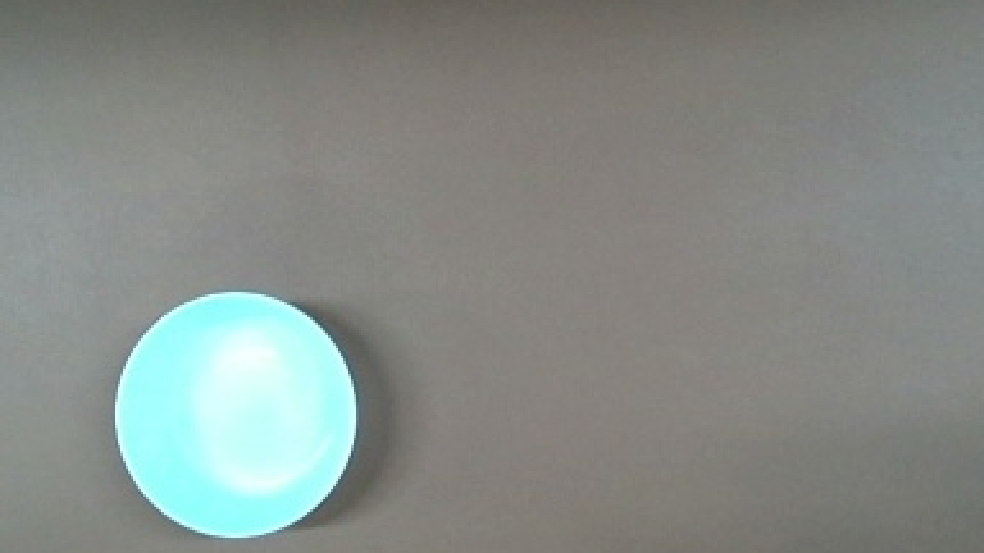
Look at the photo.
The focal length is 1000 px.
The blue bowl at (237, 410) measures 4.8 inches across.
